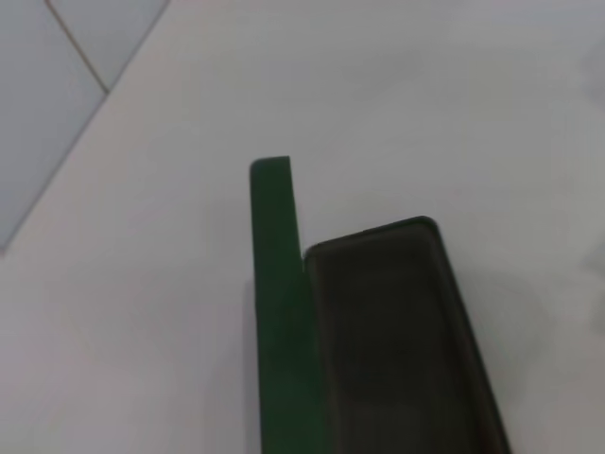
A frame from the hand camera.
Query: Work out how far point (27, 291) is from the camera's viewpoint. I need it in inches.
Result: 12.6 in or so.
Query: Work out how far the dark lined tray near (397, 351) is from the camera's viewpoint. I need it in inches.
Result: 9.0 in or so.
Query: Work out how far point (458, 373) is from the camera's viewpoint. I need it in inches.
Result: 8.6 in or so.
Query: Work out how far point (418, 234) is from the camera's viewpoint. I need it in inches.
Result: 10.2 in or so.
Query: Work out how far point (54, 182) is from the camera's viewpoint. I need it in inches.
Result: 14.6 in or so.
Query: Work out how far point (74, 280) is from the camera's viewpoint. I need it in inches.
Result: 12.4 in or so.
